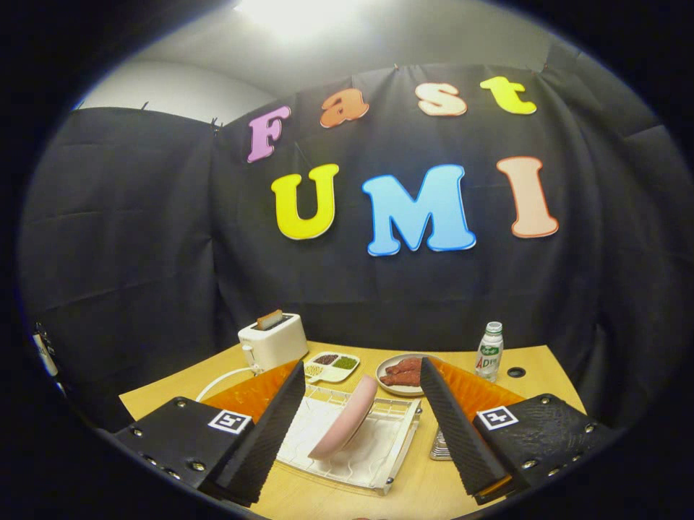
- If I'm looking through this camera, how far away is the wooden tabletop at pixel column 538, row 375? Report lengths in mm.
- In camera coordinates, the wooden tabletop at pixel column 538, row 375 has a depth of 378 millimeters.
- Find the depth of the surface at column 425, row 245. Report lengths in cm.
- The z-distance from the camera to the surface at column 425, row 245 is 73.8 centimeters.
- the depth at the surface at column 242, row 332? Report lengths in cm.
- The distance between the lens and the surface at column 242, row 332 is 63.1 centimeters.
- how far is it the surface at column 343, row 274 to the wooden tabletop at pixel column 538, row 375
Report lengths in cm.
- Going straight from the surface at column 343, row 274 to the wooden tabletop at pixel column 538, row 375 covers 74.3 centimeters.
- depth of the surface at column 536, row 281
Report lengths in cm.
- Seen from the camera, the surface at column 536, row 281 lies at a depth of 57.7 centimeters.
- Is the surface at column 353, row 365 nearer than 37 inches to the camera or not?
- yes
